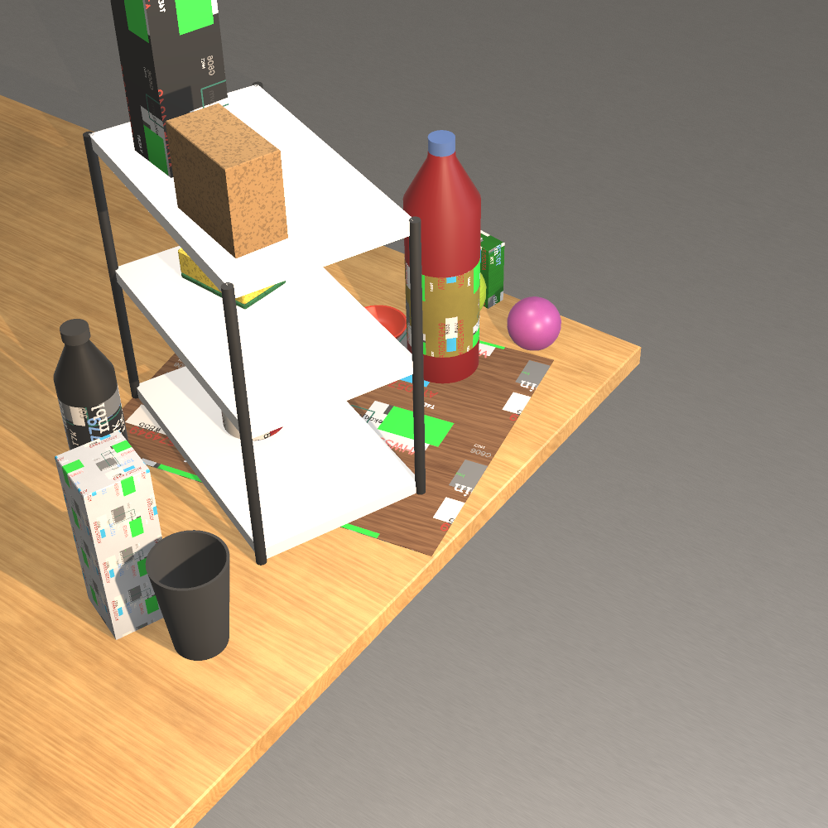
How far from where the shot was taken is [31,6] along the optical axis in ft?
13.984

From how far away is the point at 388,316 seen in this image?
1.836m

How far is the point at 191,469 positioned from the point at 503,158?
2.083 m

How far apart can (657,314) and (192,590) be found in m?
1.886

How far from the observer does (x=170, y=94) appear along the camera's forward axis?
139.0 centimetres

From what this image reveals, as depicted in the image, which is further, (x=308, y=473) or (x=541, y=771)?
(x=541, y=771)

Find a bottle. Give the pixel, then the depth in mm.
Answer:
(446, 262), 1634 mm

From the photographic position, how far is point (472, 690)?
2.297m

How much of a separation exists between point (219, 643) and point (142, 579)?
0.326ft

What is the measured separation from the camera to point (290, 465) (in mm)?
1617

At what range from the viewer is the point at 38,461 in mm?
1655

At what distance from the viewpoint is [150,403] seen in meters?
1.704

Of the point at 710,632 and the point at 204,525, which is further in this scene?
the point at 710,632

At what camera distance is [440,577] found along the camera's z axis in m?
2.484

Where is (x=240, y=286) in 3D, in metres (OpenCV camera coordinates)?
(-0.156, -0.115, 1.306)

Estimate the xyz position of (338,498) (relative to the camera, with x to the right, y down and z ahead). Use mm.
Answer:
(-82, 91, 1576)

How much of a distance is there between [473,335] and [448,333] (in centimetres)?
3.9

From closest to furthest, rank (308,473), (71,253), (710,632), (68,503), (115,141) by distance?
1. (68,503)
2. (115,141)
3. (308,473)
4. (71,253)
5. (710,632)
